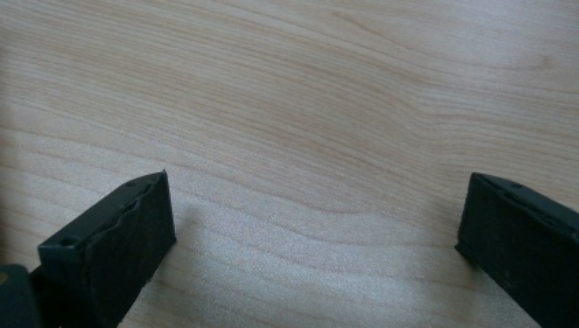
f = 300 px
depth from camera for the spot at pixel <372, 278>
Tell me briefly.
Along the camera's viewing axis, the spot at pixel <372, 278> is 9.0 centimetres out.
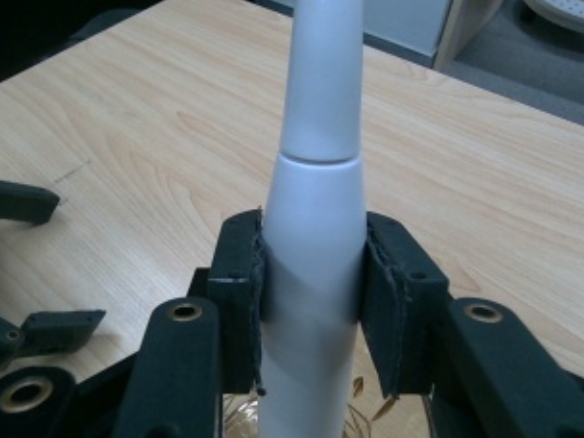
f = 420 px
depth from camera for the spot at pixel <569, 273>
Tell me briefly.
Along the camera's viewing axis, the spot at pixel <569, 273> is 25.1 centimetres out.
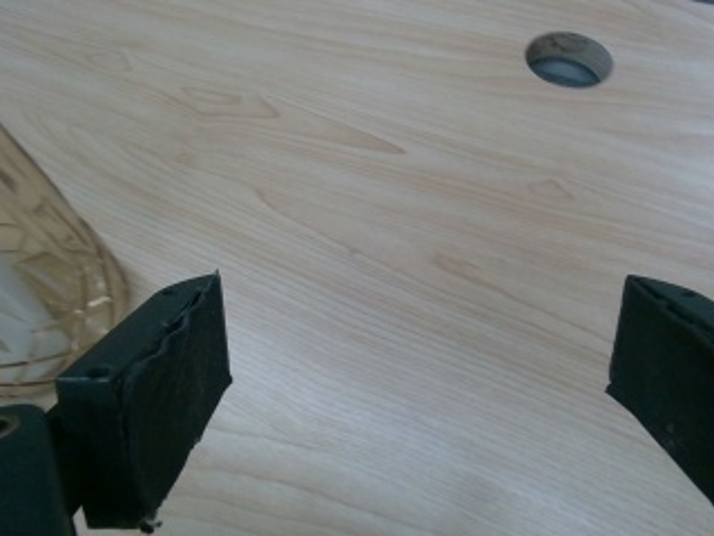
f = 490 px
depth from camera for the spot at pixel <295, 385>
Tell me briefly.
Along the camera's viewing axis, the spot at pixel <295, 385> is 18.9 centimetres out.
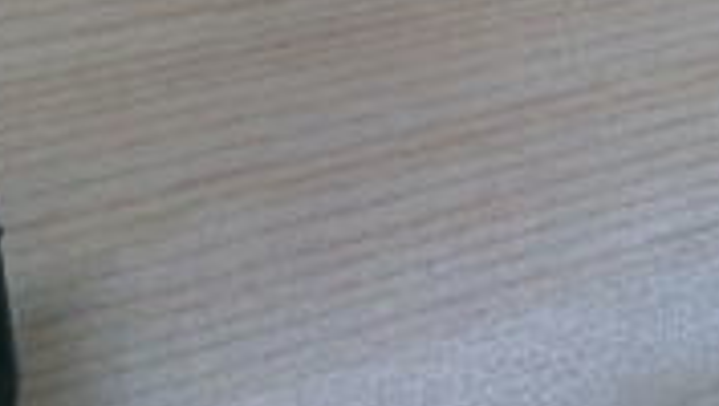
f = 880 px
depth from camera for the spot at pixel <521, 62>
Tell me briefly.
Along the camera's viewing axis, the spot at pixel <521, 62> is 11.9 centimetres out.
